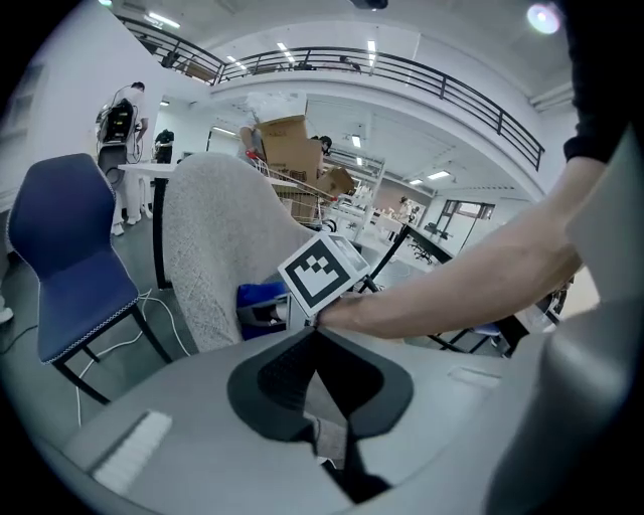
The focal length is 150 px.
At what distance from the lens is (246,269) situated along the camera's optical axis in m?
0.264

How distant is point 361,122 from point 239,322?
14.780 feet

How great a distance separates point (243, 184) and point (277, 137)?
940 millimetres

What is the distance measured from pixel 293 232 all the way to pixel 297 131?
2.867 feet

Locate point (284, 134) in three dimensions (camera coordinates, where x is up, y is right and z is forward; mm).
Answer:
(814, -228, 832)

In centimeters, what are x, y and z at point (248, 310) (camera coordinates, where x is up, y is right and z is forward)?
(-7.7, -10.1, 19.9)

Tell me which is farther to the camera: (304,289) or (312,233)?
(312,233)

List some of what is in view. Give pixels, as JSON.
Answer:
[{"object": "blue chair", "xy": [65, 252]}]

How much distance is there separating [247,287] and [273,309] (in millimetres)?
77

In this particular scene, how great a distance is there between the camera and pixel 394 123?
2.441 meters

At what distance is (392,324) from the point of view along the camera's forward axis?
0.157 metres

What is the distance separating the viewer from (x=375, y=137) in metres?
3.425

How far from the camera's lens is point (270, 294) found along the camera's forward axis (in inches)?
8.98

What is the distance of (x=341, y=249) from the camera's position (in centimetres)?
16.4

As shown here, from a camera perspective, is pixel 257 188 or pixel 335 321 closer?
pixel 335 321

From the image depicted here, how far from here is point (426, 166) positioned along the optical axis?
150.36 inches

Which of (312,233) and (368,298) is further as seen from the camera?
(312,233)

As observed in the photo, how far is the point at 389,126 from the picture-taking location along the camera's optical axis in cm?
263.5
